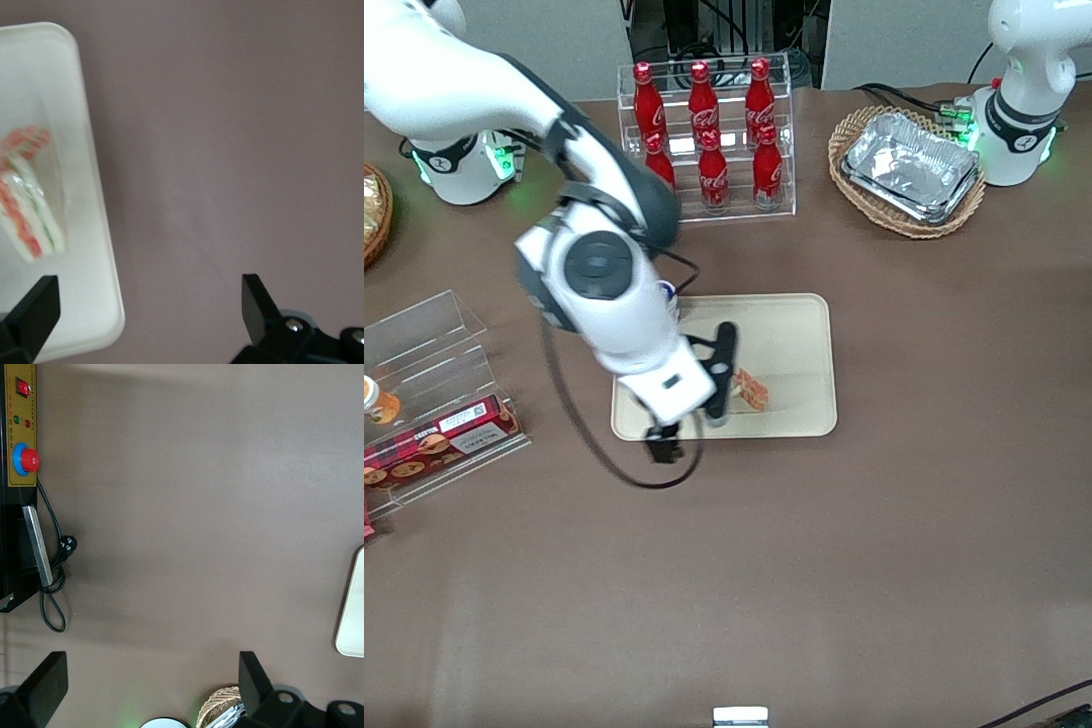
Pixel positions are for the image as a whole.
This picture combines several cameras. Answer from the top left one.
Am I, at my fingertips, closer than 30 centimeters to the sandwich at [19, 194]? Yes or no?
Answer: Yes.
